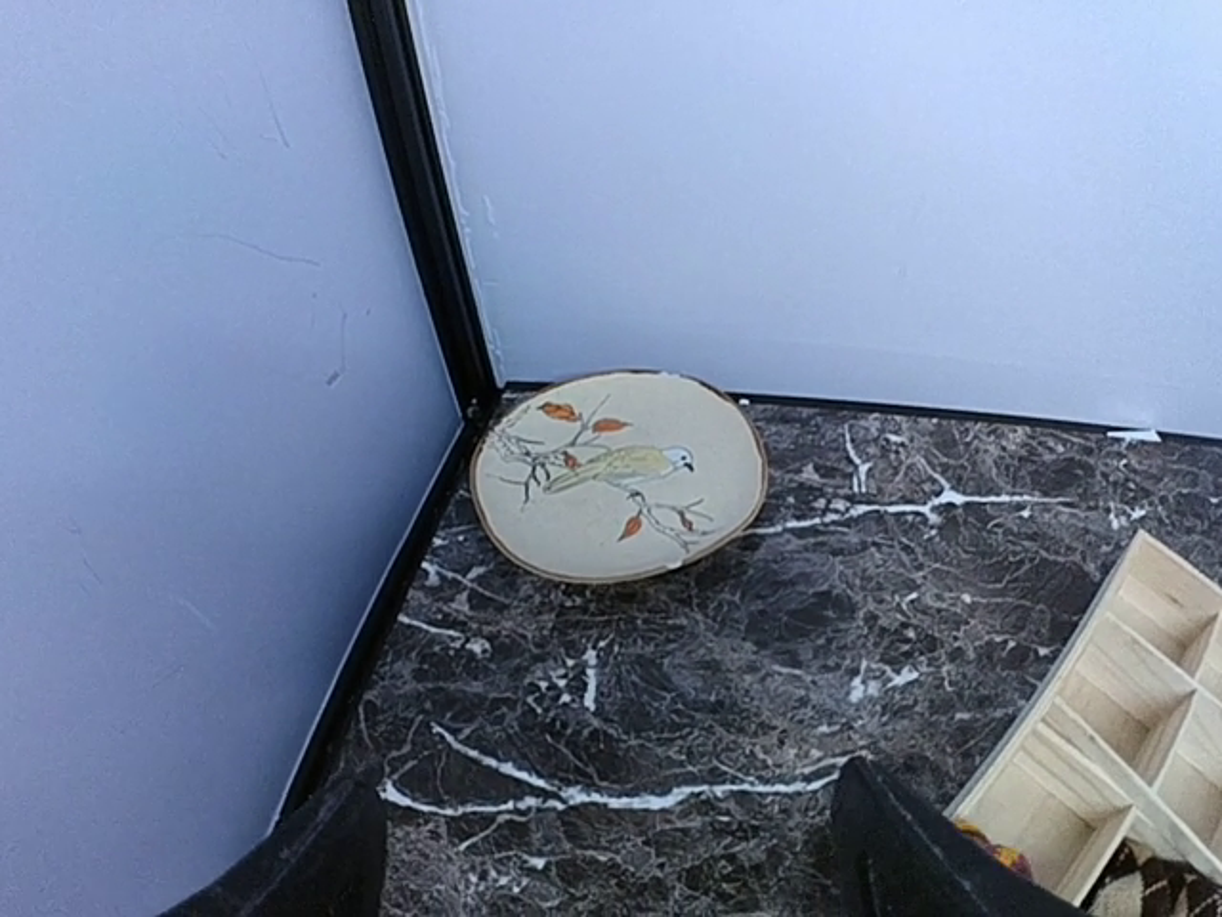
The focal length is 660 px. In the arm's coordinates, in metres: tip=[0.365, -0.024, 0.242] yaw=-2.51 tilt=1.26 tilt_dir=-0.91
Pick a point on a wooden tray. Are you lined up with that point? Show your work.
Wooden tray: pixel (1110, 759)
Going straight down, the gripper lands: below the picture
Offset right in the picture ≈ 0.224 m
Offset up in the picture ≈ 0.037 m
Picture right, in the arm's axes = (cos(yaw), sin(yaw)) = (cos(-2.51), sin(-2.51)) = (-0.807, -0.590)
Picture up, in the arm's axes = (-sin(yaw), cos(yaw)) = (0.590, -0.807)
Move = offset right * picture right + offset up * picture up = 0.224 * (-0.807, -0.590) + 0.037 * (0.590, -0.807) = (-0.159, -0.162) m
Target = tip + move = (0.365, -0.024) + (-0.159, -0.162) = (0.206, -0.186) m
Distance to move = sqrt((-0.159)^2 + (-0.162)^2) = 0.227 m
Lined up (within 0.02 m)? 0.227 >= 0.02, so no
